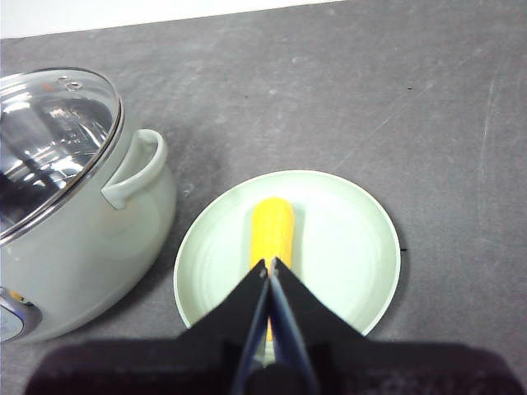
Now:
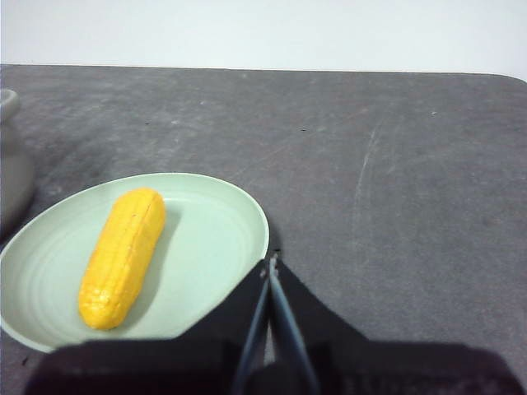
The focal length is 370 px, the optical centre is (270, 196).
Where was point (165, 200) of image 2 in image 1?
[287, 197]
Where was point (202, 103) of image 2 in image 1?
[294, 60]
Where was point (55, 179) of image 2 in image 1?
[185, 175]
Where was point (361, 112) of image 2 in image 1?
[476, 54]
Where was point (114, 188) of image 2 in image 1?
[242, 190]
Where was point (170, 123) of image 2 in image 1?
[268, 93]
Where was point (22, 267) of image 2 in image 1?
[191, 276]
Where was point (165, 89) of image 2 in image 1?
[253, 44]
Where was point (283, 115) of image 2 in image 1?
[384, 69]
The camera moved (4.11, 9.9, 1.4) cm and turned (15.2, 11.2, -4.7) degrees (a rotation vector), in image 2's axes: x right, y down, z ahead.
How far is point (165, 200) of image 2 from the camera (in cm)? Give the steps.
Match in image 1: (287, 197)
Lens distortion: small
Without the rotation = (287, 197) rotated by (-15.2, -11.2, 4.7) degrees = (209, 297)
Disparity in y = 297 - 200 = 97 px
Pixels from centre = 297 - 196 = 101 px
Depth = (focal length * move down - pixels from centre * move ahead) / disparity = (370 * 9.9 - 101 * 1.4) / 97 = (3663 - 141.4) / 97 = 3521.6 / 97 = 36.3 cm
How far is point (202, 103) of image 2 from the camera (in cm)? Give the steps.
Match in image 1: (294, 60)
Lens distortion: small
Without the rotation = (294, 60) rotated by (-15.2, -11.2, 4.7) degrees = (228, 163)
Disparity in y = 163 - 103 = 60 px
Pixels from centre = 163 - 196 = -33 px
Depth = (focal length * move down - pixels from centre * move ahead) / disparity = (370 * 9.9 - (-33) * 1.4) / 60 = (3663 - (-46.2)) / 60 = 3709.2 / 60 = 61.8 cm
